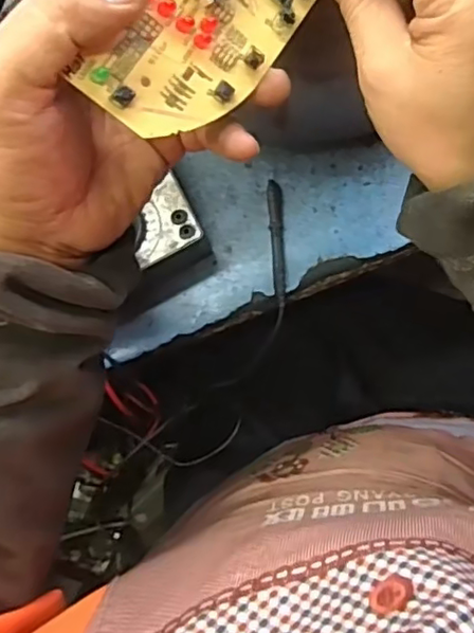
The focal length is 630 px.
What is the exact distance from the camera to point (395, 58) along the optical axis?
0.232 metres

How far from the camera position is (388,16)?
0.779 feet

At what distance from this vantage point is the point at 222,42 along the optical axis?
0.250 meters

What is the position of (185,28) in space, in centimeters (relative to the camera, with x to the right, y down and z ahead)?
(-2.0, -11.4, 24.1)

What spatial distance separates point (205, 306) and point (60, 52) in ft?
0.874

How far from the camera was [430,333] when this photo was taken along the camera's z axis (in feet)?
1.945

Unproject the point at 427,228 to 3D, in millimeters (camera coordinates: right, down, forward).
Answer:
(84, -39, 263)

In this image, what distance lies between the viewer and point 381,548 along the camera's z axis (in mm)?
270

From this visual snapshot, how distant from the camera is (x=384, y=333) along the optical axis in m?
0.579

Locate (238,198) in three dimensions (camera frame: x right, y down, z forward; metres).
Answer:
(0.004, -0.093, 0.486)

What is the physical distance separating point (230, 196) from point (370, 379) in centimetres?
22.8

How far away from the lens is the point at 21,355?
0.289 meters

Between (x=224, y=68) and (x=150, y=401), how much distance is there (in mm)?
402

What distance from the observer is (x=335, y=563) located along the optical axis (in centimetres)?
27.6

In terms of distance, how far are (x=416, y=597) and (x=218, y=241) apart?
29.8 centimetres

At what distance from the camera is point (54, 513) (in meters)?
0.352

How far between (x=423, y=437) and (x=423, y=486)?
0.186ft

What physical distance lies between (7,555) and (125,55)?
24.2 cm
